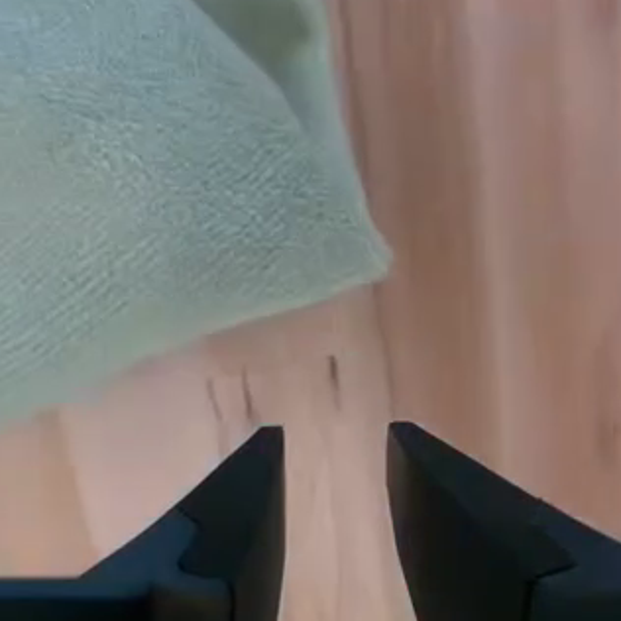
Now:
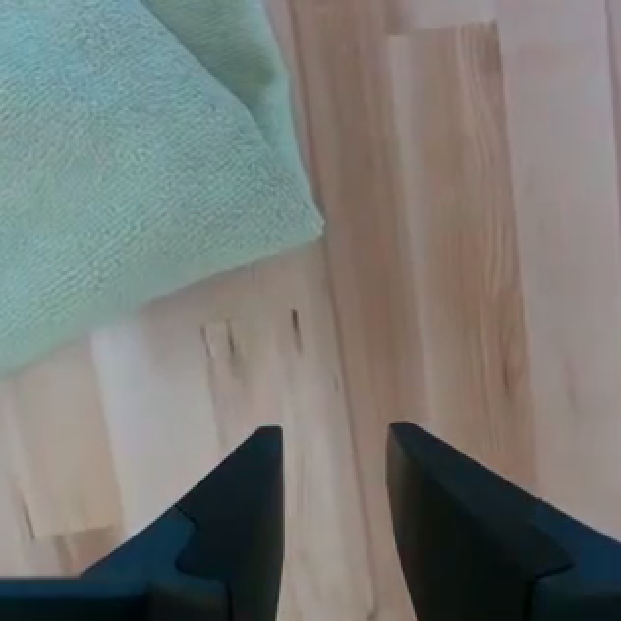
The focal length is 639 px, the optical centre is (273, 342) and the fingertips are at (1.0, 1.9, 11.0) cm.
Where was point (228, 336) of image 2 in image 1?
[244, 395]
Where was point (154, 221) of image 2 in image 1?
[143, 261]
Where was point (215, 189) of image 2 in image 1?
[234, 211]
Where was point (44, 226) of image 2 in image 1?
out of view
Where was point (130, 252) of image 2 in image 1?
[108, 308]
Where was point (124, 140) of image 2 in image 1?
[92, 137]
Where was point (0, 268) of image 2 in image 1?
out of view
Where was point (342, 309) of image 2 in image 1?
[398, 356]
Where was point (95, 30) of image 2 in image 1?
out of view
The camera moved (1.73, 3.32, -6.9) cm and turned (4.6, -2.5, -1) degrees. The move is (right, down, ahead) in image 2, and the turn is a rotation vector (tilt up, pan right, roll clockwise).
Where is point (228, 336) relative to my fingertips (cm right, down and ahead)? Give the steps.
Match in image 1: (244, 395)
Lens distortion: small
Corrected for the turn = (244, 395) rotated by (-4.6, 2.5, 1) degrees = (270, 447)
Shift in y = 447 - 336 = 111 px
Pixels from centre = 447 - 342 = 105 px
Depth = (focal length · move down - pixels from centre · move ahead) / shift = (639 · 3.32 - 105 · (-6.9)) / 111 = (2121.48 - (-724.5)) / 111 = 2845.98 / 111 = 25.6 cm
Right of the camera = (x - centre x) · depth / focal length = (228 - 273) · 25.6 / 639 = -1.8 cm
Down from the camera = (y - centre y) · depth / focal length = (336 - 342) · 25.6 / 639 = -0.2 cm
Offset = (right, down, depth) - fingertips = (-1.8, -0.2, 25.6) - (1.0, 1.9, 11.0) = (-2.8, -2.1, 14.6) cm
If I closed now, would that point be between the fingertips? no
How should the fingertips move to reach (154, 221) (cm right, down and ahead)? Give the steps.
Match in image 1: (143, 261)
Lens distortion: small
Corrected for the turn = (143, 261) rotated by (-4.6, 2.5, 1) degrees = (174, 311)
Shift in y = 311 - 221 = 90 px
Pixels from centre = 311 - 342 = -31 px
Depth = (focal length · move down - pixels from centre · move ahead) / shift = (639 · 3.32 - (-31) · (-6.9)) / 90 = (2121.48 - 213.9) / 90 = 1907.58 / 90 = 21.2 cm
Right of the camera = (x - centre x) · depth / focal length = (154 - 273) · 21.2 / 639 = -3.9 cm
Down from the camera = (y - centre y) · depth / focal length = (221 - 342) · 21.2 / 639 = -4.0 cm
Offset = (right, down, depth) - fingertips = (-3.9, -4.0, 21.2) - (1.0, 1.9, 11.0) = (-4.9, -5.9, 10.2) cm
If I closed now, would that point be between the fingertips? no
